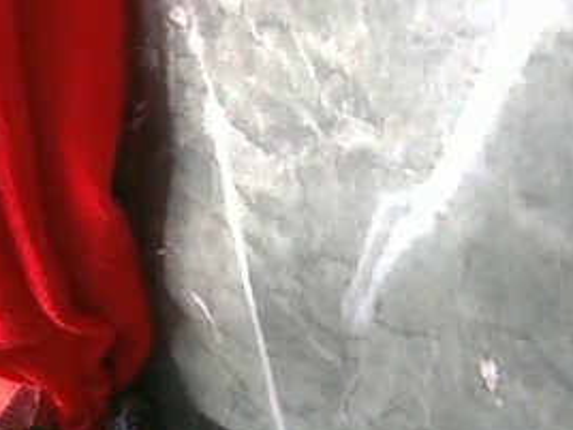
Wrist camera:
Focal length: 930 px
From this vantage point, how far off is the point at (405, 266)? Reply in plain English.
Approximately 76 millimeters.
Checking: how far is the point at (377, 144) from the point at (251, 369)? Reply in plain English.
Around 44 millimeters.
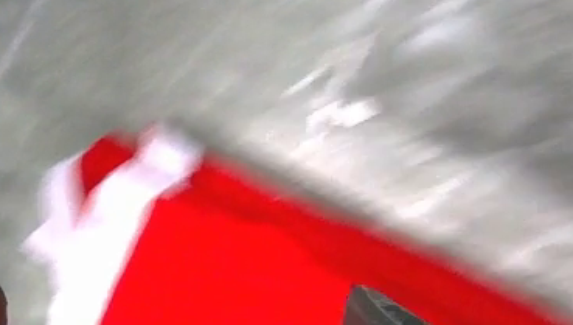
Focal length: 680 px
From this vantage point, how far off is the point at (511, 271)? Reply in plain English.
Approximately 210 millimeters.
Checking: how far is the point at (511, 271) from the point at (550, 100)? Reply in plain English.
Around 51 millimeters.
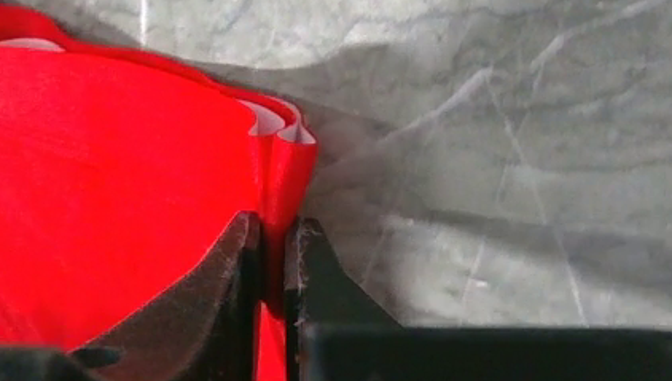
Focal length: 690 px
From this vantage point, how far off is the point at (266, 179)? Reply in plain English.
Approximately 138 millimeters.
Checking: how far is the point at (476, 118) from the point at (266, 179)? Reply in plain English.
Around 43 millimeters.
